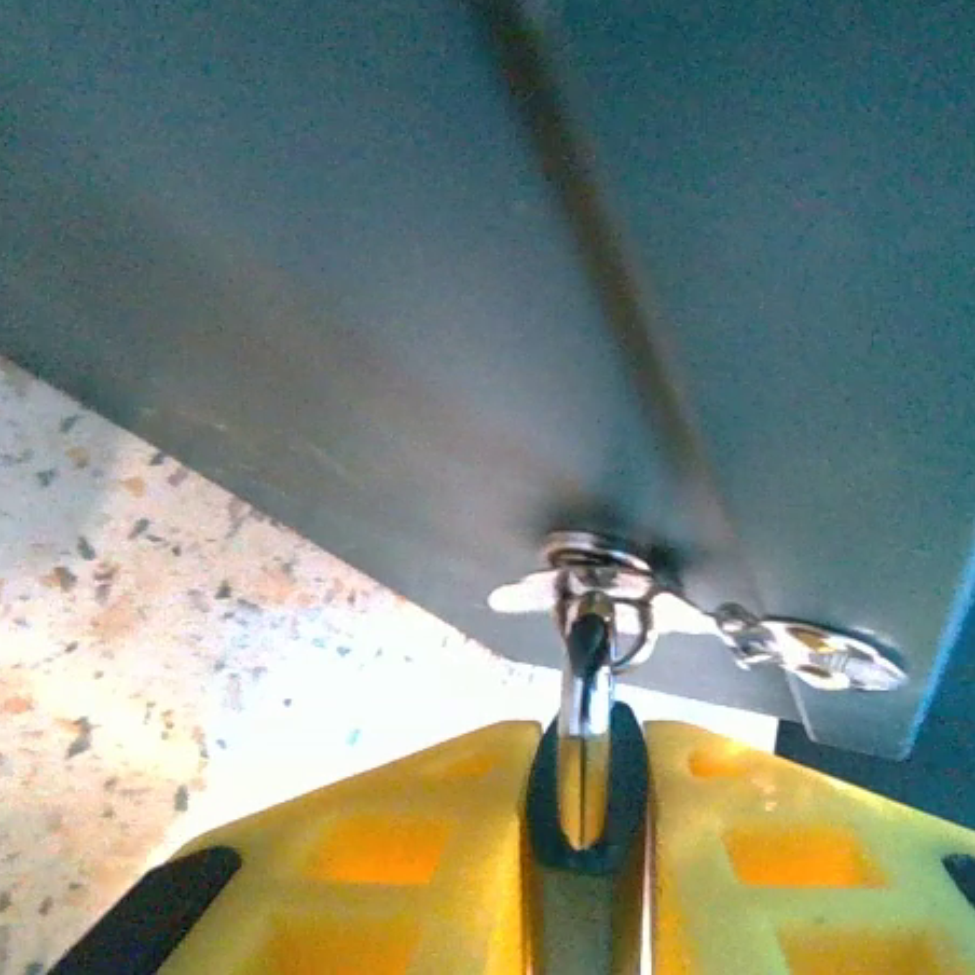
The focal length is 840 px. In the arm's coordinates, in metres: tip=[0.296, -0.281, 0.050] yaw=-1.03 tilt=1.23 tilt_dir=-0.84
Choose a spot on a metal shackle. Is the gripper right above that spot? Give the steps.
Metal shackle: at (585, 695)
Going straight down, the gripper lands at: (293, 693)
Error right in the image ≈ -0.012 m (measured parallel to the ground, though from here the point appears right of the landing spot)
Error up in the image ≈ 0.017 m
Image right, in the arm's axes = (cos(yaw), sin(yaw)) = (cos(-1.03), sin(-1.03)) = (0.515, -0.857)
Image up, in the arm's axes = (-sin(yaw), cos(yaw)) = (0.857, 0.515)
Move = error right · image right + error up · image up = -0.012 · (0.515, -0.857) + 0.017 · (0.857, 0.515) = (0.008, 0.019) m
New position = tip + move = (0.296, -0.281) + (0.008, 0.019) = (0.304, -0.262) m
Length of the move = √(0.008² + 0.019²) = 0.021 m
Lined up (within 0.02 m)? 0.021 ≥ 0.02, so no
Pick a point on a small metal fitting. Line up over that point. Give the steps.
Small metal fitting: at (592, 577)
Going straight down, the gripper lands at: (293, 693)
Error right in the image ≈ -0.005 m (measured parallel to the ground, though from here the point appears right of the landing spot)
Error up in the image ≈ 0.025 m
Image right, in the arm's axes = (cos(yaw), sin(yaw)) = (cos(-1.03), sin(-1.03)) = (0.515, -0.857)
Image up, in the arm's axes = (-sin(yaw), cos(yaw)) = (0.857, 0.515)
Move = error right · image right + error up · image up = -0.005 · (0.515, -0.857) + 0.025 · (0.857, 0.515) = (0.019, 0.017) m
New position = tip + move = (0.296, -0.281) + (0.019, 0.017) = (0.315, -0.264) m
Length of the move = √(0.019² + 0.017²) = 0.025 m
Lined up to begin with (within 0.02 m)? 0.025 ≥ 0.02, so no
